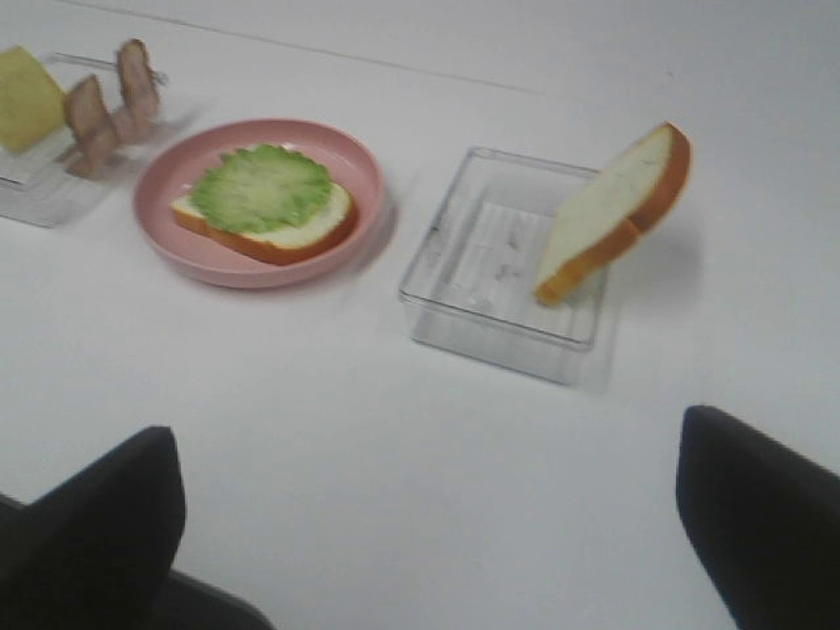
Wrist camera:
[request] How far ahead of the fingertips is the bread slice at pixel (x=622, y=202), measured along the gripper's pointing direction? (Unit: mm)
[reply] Estimated 332 millimeters.
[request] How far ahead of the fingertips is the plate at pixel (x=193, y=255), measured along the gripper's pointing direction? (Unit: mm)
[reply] Estimated 400 millimeters.
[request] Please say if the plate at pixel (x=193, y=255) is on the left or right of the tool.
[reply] Hmm, left.
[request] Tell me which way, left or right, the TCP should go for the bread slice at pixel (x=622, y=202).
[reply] For the bread slice at pixel (x=622, y=202), it's right.
